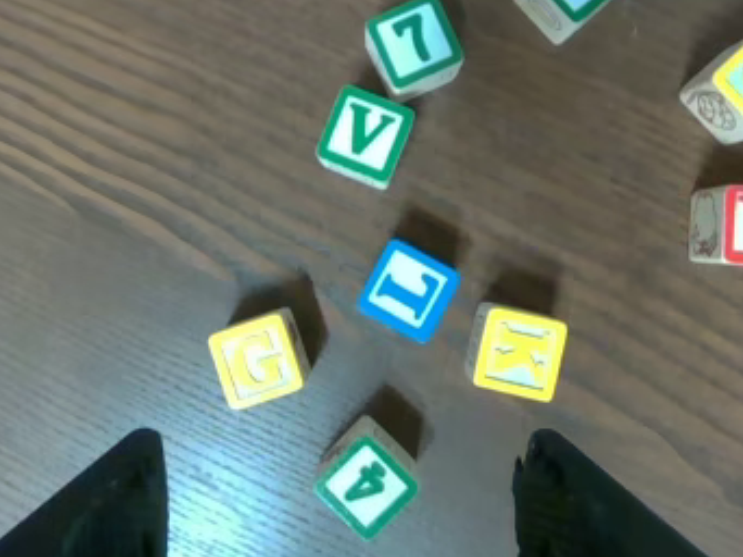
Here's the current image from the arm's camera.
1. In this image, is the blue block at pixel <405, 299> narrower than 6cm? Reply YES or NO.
YES
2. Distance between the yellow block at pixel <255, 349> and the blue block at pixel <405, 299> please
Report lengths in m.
approx. 0.060m
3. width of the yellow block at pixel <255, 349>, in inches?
approx. 1.3in
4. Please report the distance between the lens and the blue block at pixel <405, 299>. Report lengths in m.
approx. 0.265m
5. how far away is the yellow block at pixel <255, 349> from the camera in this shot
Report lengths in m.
approx. 0.268m
